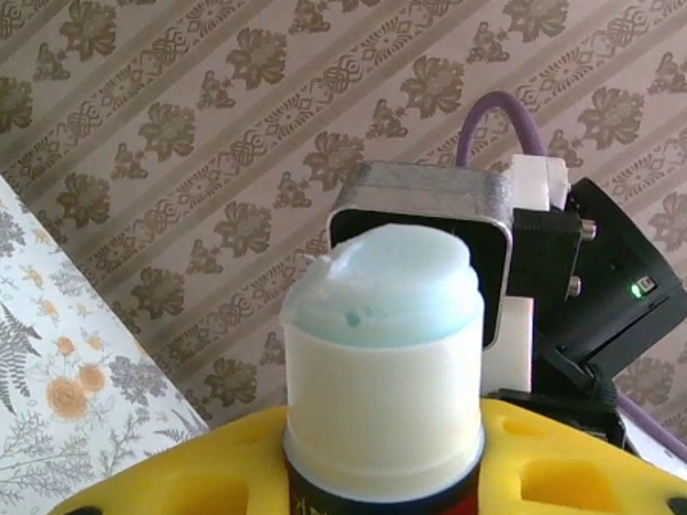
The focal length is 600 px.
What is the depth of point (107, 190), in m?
0.699
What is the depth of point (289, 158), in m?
0.675
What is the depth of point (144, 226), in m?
0.704
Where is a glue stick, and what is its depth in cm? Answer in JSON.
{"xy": [384, 437], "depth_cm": 6.2}
